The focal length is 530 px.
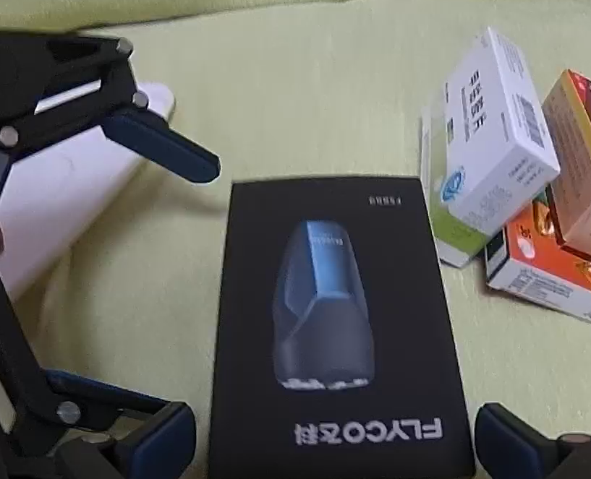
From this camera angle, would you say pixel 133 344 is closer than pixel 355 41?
Yes

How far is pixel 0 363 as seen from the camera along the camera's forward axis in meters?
0.140

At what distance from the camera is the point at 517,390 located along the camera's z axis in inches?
7.58

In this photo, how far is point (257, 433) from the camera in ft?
0.400

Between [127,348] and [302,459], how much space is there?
0.124 meters

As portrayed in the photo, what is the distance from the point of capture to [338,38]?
41.9 centimetres

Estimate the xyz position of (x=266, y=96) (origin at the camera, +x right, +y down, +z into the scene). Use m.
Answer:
(-0.020, -0.097, 0.355)

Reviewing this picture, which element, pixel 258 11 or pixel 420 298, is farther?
pixel 258 11

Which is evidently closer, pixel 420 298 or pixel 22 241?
pixel 420 298

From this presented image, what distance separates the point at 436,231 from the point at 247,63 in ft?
0.796

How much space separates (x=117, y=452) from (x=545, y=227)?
0.196 m

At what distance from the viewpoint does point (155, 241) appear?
0.261 metres

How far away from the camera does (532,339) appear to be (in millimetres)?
207

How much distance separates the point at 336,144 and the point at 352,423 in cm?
20.7

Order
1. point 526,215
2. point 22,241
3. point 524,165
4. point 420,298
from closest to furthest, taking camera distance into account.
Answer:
point 420,298 < point 524,165 < point 526,215 < point 22,241

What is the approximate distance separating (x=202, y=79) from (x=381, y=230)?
0.893 feet

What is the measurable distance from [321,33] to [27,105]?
0.315 m

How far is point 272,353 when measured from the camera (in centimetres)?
13.5

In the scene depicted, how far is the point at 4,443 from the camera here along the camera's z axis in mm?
126

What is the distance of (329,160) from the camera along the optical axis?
294 mm

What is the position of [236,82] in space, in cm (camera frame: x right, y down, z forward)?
(-4.4, -11.4, 37.5)

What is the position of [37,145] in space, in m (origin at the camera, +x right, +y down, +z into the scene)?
(-0.089, -0.033, 0.167)

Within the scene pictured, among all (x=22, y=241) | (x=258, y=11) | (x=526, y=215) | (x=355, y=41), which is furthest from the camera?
(x=258, y=11)
